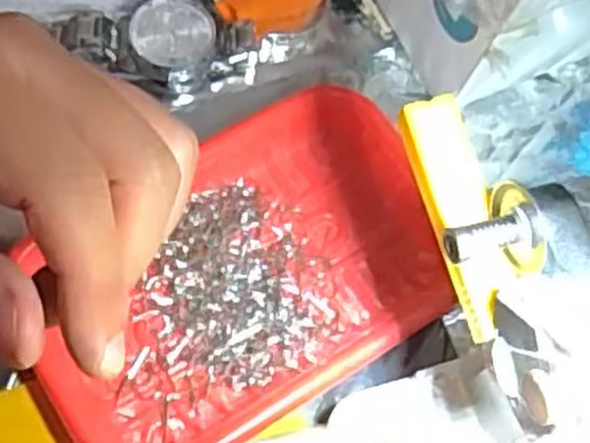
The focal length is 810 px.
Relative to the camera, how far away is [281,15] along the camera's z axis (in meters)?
0.389

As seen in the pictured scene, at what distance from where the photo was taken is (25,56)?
191 mm

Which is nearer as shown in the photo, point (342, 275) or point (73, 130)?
point (73, 130)

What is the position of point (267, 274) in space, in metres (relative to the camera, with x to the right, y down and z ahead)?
(-0.011, 0.021, 0.321)

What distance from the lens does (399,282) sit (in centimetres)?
33.2

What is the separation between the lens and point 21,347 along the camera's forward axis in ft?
0.558

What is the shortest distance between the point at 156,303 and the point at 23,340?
14.1cm

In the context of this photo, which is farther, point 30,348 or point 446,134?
point 446,134

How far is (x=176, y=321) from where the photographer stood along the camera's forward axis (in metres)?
0.310

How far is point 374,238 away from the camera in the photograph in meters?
0.345

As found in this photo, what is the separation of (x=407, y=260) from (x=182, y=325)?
97mm

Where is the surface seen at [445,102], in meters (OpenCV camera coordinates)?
(0.041, -0.033, 0.223)

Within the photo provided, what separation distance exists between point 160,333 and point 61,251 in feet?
0.456

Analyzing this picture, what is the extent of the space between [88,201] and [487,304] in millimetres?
103

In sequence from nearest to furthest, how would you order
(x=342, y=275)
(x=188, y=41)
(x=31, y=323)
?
(x=31, y=323) → (x=342, y=275) → (x=188, y=41)

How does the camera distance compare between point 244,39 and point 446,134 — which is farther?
point 244,39

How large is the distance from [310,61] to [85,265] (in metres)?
0.236

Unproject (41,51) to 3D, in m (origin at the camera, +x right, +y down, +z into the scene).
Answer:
(-0.062, -0.041, 0.196)

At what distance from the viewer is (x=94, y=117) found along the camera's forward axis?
0.190 metres

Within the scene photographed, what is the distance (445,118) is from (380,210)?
0.402 feet

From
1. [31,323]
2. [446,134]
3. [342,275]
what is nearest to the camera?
[31,323]

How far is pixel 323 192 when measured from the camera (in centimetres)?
34.8

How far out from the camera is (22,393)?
29.5cm
